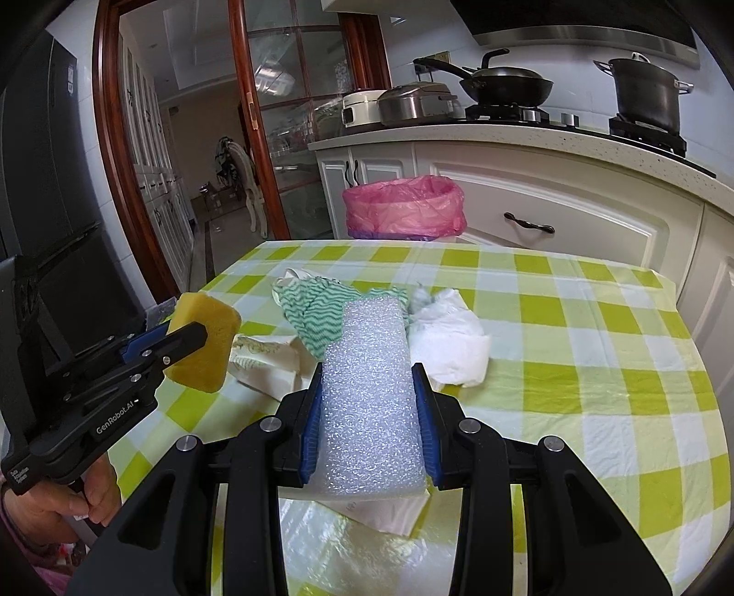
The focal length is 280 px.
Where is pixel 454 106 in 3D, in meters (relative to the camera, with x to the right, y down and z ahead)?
(0.385, -0.888, 1.014)

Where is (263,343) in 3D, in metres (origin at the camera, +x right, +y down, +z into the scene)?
(-0.098, 0.038, 0.249)

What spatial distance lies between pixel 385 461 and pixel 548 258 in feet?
1.365

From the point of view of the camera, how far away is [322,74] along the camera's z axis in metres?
1.219

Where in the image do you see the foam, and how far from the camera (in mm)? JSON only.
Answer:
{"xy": [372, 394], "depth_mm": 103}

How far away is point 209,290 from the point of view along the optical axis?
1.528 ft

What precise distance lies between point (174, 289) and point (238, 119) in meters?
4.679

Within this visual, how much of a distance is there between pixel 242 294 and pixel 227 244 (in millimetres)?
2735

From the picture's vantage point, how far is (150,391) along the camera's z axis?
11.0 centimetres

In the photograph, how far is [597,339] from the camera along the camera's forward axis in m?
0.228

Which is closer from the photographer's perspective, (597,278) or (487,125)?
(597,278)

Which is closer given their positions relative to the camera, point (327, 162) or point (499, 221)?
point (499, 221)

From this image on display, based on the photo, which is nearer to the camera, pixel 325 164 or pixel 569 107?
pixel 569 107

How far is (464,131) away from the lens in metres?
0.516

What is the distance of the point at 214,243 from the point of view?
2.895 m

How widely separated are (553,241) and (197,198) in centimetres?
562.1

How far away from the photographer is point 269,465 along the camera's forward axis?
0.062m

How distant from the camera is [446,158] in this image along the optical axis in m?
0.633
